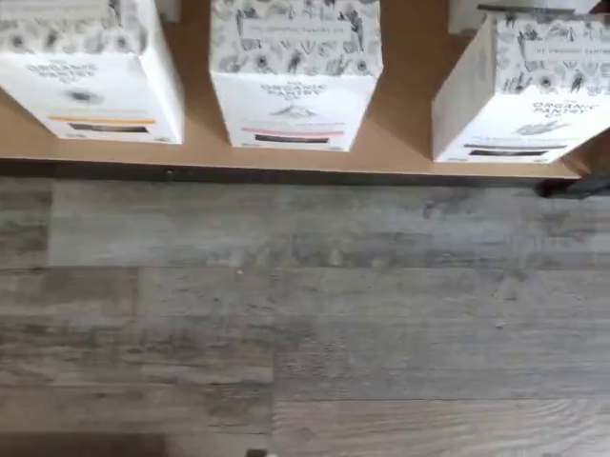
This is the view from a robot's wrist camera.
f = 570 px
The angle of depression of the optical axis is 79 degrees.
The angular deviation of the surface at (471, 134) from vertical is 2 degrees.
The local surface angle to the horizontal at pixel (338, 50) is 9 degrees.
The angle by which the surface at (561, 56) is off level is 5 degrees.
